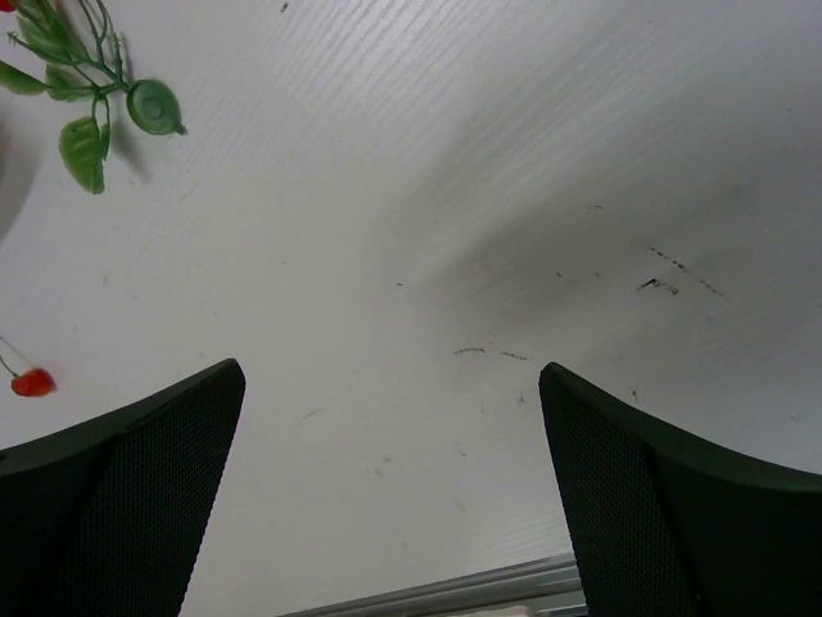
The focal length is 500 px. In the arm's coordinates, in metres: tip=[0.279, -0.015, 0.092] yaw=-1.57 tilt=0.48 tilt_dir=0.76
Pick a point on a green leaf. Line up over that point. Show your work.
Green leaf: pixel (81, 144)
Going straight down, the gripper lands at: (462, 260)
Error right in the picture ≈ -0.174 m
Error up in the picture ≈ 0.040 m
Picture right, in the arm's axes = (cos(yaw), sin(yaw)) = (cos(-1.57), sin(-1.57)) = (0.001, -1.000)
Picture up, in the arm's axes = (-sin(yaw), cos(yaw)) = (1.000, 0.001)
Move = error right × picture right + error up × picture up = -0.174 × (0.001, -1.000) + 0.040 × (1.000, 0.001) = (0.040, 0.174) m
Target = tip + move = (0.279, -0.015) + (0.040, 0.174) = (0.319, 0.159) m
Length of the move = √(0.040² + 0.174²) = 0.179 m
Lined up before moving (within 0.02 m)? 0.179 ≥ 0.02, so no
